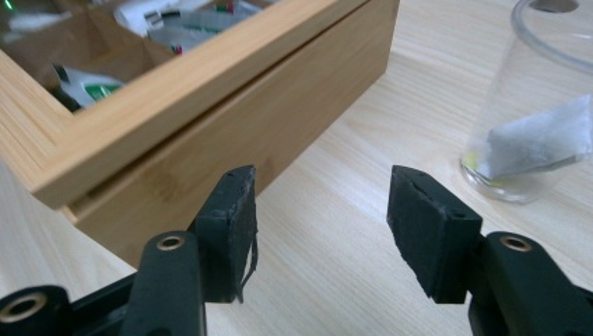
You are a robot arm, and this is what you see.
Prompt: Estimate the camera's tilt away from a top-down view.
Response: 37°.

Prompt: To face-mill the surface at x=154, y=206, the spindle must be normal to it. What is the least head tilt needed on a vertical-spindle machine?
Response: 90°.

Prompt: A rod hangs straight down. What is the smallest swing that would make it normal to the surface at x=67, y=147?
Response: 1°.

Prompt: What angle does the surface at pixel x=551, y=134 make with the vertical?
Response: 7°.

